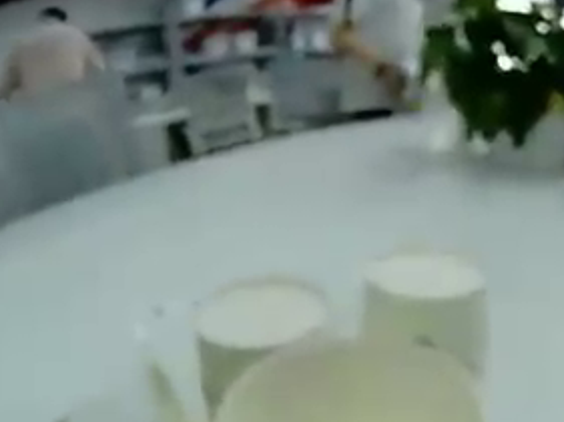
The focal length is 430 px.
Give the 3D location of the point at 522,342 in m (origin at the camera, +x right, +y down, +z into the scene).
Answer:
(0.150, 0.079, 0.227)

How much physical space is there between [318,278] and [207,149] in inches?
97.50

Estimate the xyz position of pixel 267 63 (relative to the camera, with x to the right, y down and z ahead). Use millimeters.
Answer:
(-213, -1867, 5178)

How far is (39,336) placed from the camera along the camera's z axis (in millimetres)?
317

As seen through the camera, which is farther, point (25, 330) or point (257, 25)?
point (257, 25)

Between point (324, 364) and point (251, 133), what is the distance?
279.7cm

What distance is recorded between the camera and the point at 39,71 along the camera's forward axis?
5.718 ft

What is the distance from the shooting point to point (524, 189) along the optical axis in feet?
1.67

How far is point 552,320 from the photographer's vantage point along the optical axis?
0.24 meters

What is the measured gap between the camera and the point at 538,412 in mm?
171

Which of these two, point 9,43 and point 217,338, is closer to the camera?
point 217,338

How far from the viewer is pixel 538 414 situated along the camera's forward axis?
170 mm

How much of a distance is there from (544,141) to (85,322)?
636 mm

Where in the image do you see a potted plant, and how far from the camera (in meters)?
(534, 81), 0.488 meters

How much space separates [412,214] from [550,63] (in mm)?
295

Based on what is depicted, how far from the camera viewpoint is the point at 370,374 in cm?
11.6

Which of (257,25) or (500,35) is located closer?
(500,35)

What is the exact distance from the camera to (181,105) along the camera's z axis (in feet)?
8.91
